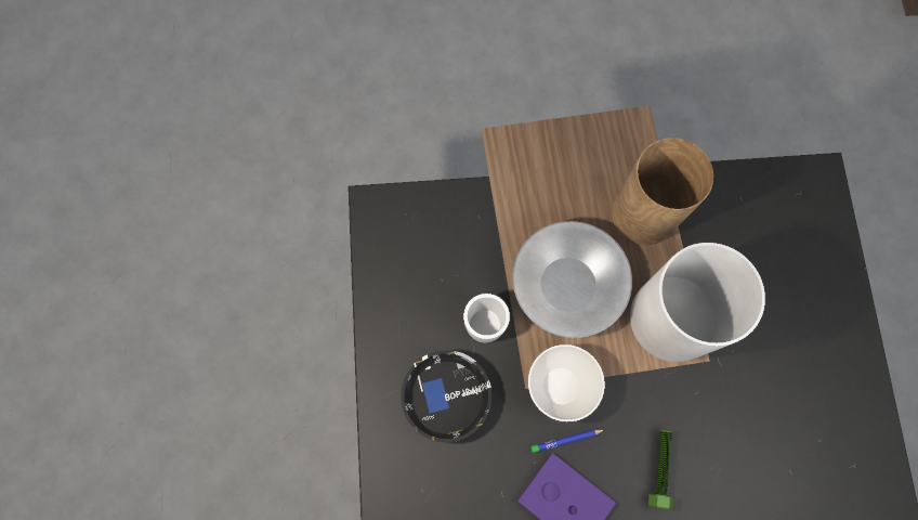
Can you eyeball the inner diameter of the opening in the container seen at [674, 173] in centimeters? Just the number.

9

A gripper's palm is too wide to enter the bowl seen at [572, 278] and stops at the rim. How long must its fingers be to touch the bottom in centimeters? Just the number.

3

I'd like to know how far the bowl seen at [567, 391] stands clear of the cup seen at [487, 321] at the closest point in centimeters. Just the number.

5

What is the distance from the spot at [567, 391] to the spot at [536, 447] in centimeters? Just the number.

8

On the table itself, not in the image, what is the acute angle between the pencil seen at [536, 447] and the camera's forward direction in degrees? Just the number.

75

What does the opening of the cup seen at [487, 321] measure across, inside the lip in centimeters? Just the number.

5

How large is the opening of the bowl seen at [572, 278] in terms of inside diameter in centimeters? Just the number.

15

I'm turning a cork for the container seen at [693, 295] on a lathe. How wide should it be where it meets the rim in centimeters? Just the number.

11

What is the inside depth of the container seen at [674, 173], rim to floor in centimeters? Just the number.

14

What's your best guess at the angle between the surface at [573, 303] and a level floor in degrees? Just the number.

0

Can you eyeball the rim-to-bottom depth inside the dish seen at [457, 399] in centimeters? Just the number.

3

